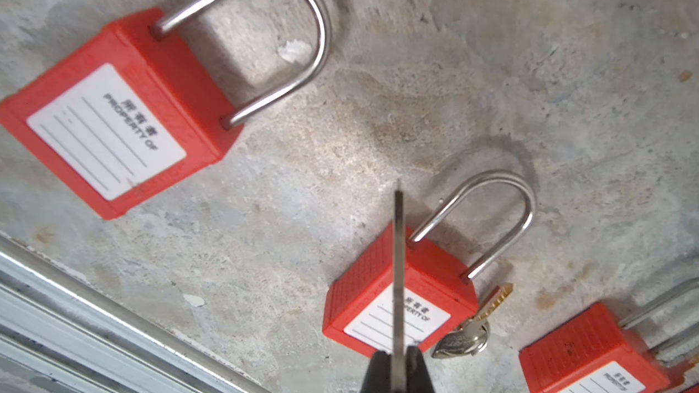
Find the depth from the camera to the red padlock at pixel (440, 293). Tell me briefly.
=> Depth: 127 mm.
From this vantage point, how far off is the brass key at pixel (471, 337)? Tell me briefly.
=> 169 mm from the camera.
